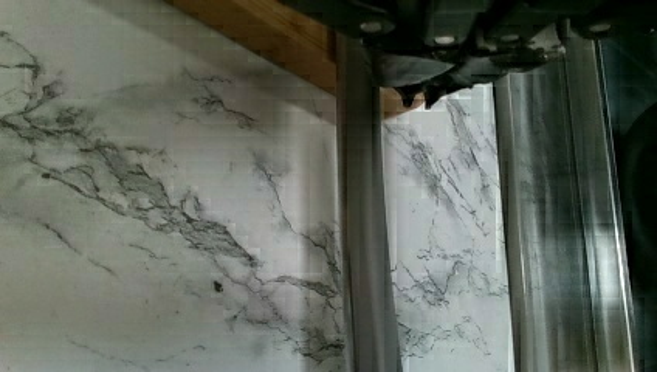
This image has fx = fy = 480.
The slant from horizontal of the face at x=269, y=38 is 85 degrees.
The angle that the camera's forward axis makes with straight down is 41 degrees.
